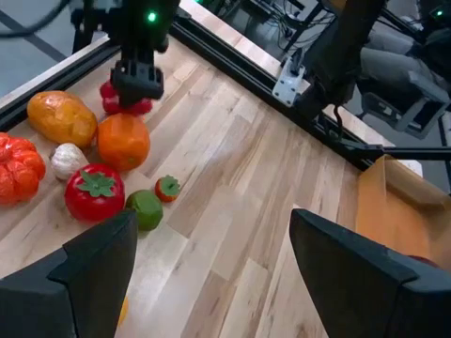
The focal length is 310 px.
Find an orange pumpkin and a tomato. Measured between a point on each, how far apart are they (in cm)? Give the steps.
Orange pumpkin: at (124, 139), depth ≈ 37.8 cm
Tomato: at (95, 192), depth ≈ 32.7 cm
Offset across the image ≈ 6.6 cm
Depth offset = 37.8 - 32.7 = 5.1 cm
Distance = √(offset across the image² + depth offset²) = √(6.6² + 5.1²) = 8.3 cm
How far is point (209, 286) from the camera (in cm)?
39.0
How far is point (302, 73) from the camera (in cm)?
72.6
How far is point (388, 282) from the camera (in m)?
0.062
